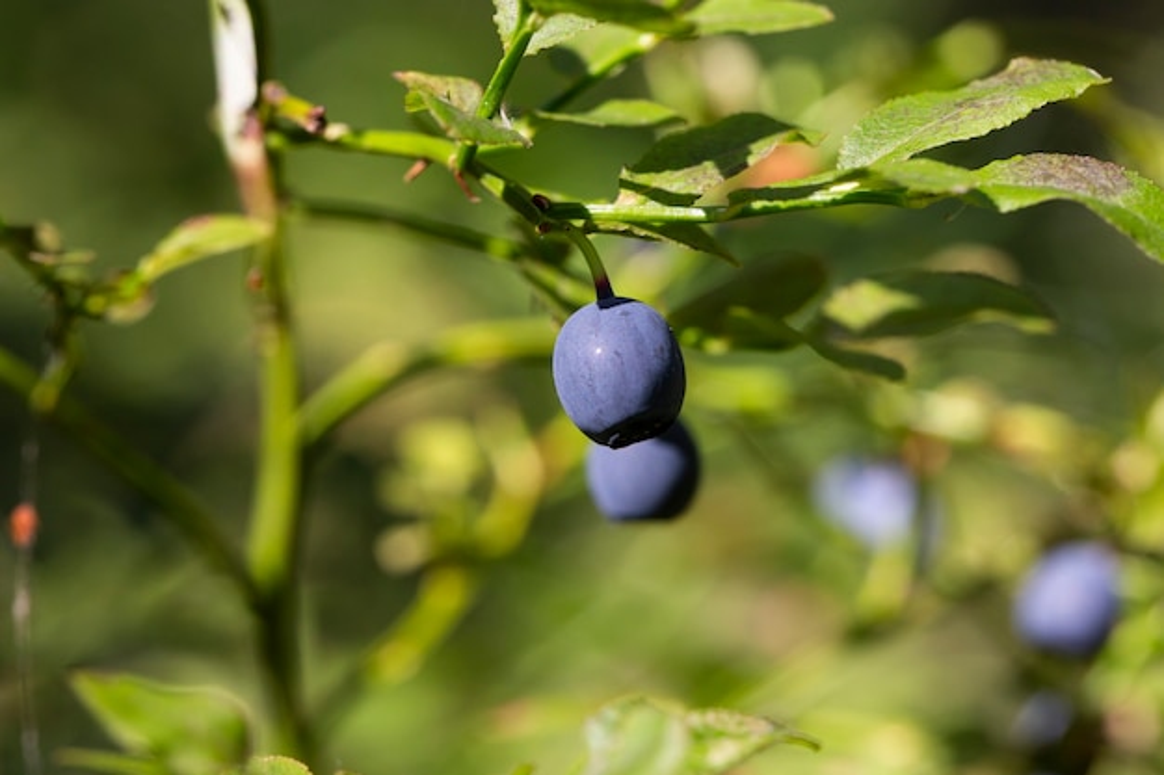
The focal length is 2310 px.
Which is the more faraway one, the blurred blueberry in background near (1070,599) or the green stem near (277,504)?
blurred blueberry in background
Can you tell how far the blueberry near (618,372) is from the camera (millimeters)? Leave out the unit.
120
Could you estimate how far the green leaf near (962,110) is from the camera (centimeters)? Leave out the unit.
11.9
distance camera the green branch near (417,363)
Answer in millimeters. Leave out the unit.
151
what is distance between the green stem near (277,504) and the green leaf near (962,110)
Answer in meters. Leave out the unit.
0.055
